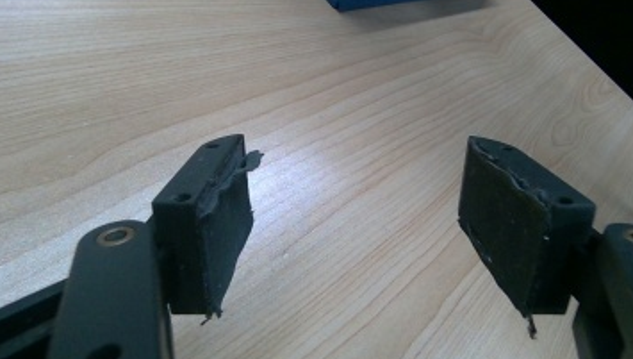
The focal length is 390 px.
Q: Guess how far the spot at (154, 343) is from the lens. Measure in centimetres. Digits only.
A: 5
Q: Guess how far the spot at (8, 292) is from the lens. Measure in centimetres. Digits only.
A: 13
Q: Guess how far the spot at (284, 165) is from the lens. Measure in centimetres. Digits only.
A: 19
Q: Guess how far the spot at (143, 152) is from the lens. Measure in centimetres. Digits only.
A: 17
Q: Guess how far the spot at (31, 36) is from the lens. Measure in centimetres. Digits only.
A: 17
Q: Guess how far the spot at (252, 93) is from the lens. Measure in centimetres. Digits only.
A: 21
